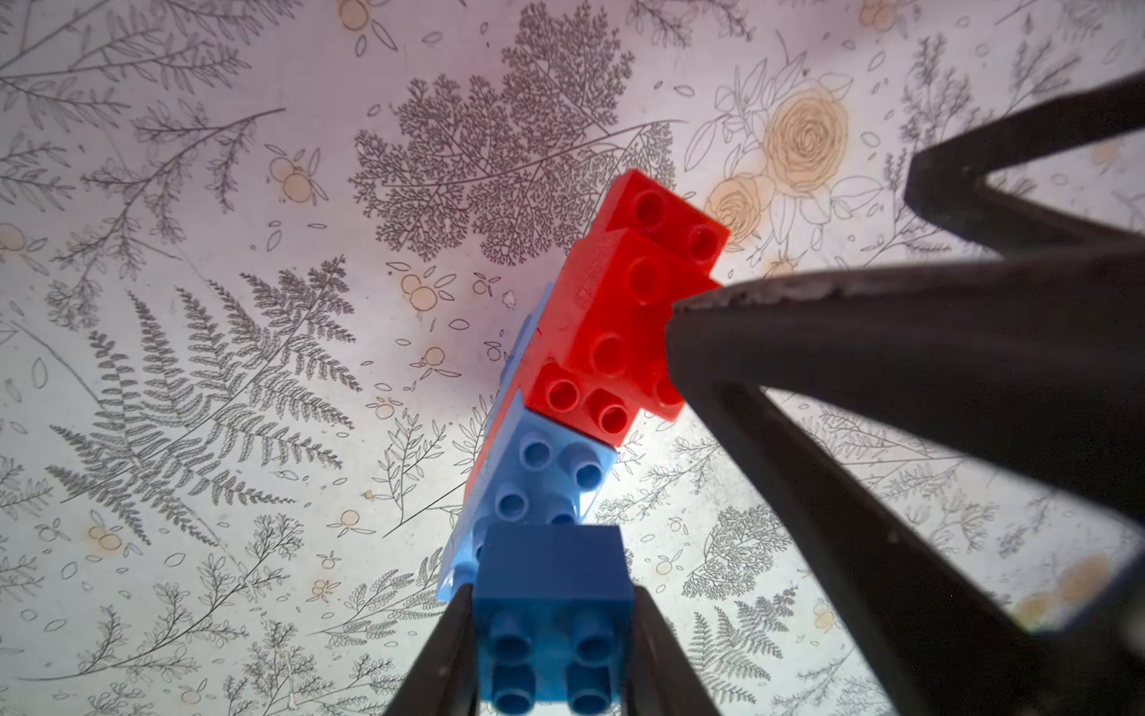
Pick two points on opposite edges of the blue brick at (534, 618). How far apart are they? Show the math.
True span ≈ 3.0 cm
Edge pixels: (474, 618), (631, 618)
Span in the image = 631 − 474 = 157 px
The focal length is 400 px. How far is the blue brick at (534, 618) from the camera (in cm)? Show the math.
Distance = focal length × true span / span in the image = 400 × 3.0 / 157 = 7.6 cm
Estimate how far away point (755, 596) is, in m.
0.236
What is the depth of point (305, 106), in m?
0.140
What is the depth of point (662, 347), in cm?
9.3
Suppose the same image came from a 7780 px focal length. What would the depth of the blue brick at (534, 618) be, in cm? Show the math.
Distance = focal length × true span / span in the image = 7780 × 3.0 / 157 = 148.7 cm
